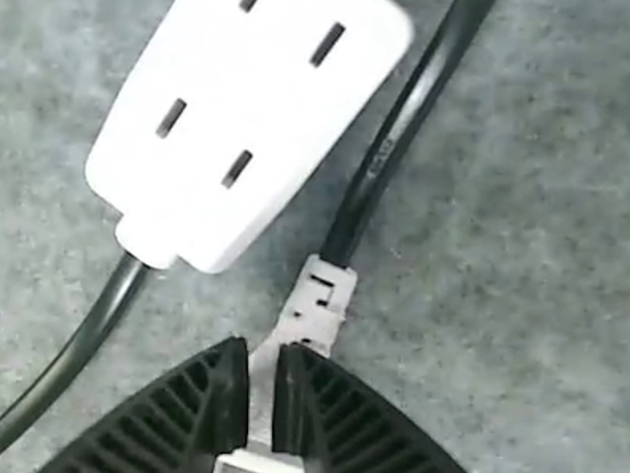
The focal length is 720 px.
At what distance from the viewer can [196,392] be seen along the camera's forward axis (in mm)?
113

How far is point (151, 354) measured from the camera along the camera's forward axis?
15.6 cm

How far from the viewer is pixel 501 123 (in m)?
0.140

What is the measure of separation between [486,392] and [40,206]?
0.337 feet

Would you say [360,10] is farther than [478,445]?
No

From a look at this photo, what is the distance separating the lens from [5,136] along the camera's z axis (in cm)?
15.2

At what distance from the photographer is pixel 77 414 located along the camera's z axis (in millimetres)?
159

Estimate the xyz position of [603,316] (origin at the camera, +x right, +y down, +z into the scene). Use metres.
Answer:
(0.057, 0.016, 0.146)

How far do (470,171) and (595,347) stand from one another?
1.74 inches

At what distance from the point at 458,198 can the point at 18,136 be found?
3.66 inches

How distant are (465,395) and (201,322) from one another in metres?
0.058

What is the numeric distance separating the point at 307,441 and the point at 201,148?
0.160 feet

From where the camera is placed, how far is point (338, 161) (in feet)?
0.472

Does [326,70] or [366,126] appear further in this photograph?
[366,126]

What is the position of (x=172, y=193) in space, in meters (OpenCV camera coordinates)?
(-0.023, -0.007, 0.115)

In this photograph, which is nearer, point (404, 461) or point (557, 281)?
point (404, 461)

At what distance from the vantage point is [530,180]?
14.2cm

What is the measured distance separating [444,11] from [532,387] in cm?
7.7

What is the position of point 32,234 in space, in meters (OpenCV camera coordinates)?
(-0.062, 0.000, 0.155)

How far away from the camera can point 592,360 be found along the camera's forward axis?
0.487 feet

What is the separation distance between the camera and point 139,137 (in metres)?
0.114
